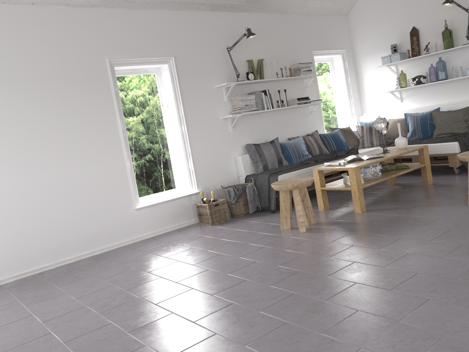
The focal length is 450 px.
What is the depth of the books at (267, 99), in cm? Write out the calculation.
Edges: (263, 90), (270, 108)
Real size ≈ 27.8 cm
Size in pixels = sqrt((270 - 263)^2 + (108 - 90)^2) = 19 px
Distance = focal length * real size / size in pixels = 450 * 27.8 / 19 = 658.4 cm
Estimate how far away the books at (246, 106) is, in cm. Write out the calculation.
Edges: (233, 108), (256, 108)
Real size ≈ 31.0 cm
Size in pixels = 256 - 233 = 23 px
Distance = focal length * real size / size in pixels = 450 * 31.0 / 23 = 606.5 cm
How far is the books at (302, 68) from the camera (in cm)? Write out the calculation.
Edges: (291, 69), (311, 68)
Real size ≈ 29.2 cm
Size in pixels = sqrt((311 - 291)^2 + (69 - 68)^2) = 20 px
Distance = focal length * real size / size in pixels = 450 * 29.2 / 20 = 657.0 cm
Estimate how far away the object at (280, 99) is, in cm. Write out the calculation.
Edges: (279, 90), (281, 107)
Real size ≈ 25.0 cm
Size in pixels = sqrt((281 - 279)^2 + (107 - 90)^2) = 17 px
Distance = focal length * real size / size in pixels = 450 * 25.0 / 17 = 661.8 cm
